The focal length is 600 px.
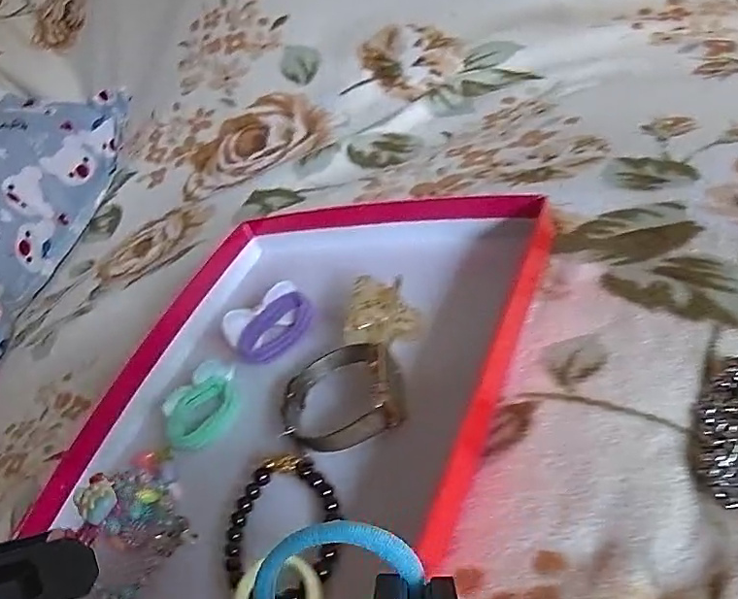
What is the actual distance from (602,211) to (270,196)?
318mm

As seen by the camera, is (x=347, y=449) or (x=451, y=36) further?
(x=451, y=36)

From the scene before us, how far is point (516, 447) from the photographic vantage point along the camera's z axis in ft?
0.729

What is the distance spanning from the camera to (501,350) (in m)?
0.239

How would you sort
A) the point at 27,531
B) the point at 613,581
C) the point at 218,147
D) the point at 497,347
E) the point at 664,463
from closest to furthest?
1. the point at 613,581
2. the point at 664,463
3. the point at 497,347
4. the point at 27,531
5. the point at 218,147

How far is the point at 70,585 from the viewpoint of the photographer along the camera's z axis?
0.148 m

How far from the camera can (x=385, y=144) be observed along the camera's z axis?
53.0 cm

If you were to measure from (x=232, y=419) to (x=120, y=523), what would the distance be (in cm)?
7.9

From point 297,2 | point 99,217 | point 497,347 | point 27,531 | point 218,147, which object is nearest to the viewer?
point 497,347

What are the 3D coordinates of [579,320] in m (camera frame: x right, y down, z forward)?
(0.099, 0.008, 0.272)

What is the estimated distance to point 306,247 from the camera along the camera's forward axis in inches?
15.70

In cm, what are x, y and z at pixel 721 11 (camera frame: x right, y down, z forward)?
(29.4, -27.5, 41.8)

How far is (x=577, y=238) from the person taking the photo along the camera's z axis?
1.072ft

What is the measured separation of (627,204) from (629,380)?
0.461ft

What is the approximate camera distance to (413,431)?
245 mm

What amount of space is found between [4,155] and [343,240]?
53.2cm

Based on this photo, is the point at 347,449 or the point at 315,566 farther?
the point at 347,449

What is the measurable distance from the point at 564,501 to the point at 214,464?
0.170 metres

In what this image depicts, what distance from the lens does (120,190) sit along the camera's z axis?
721 mm

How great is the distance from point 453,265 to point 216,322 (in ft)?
0.512

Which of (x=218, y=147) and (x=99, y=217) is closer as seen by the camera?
(x=218, y=147)

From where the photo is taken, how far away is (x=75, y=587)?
0.488ft

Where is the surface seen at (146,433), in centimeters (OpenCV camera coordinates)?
(-12.8, 7.2, 31.9)
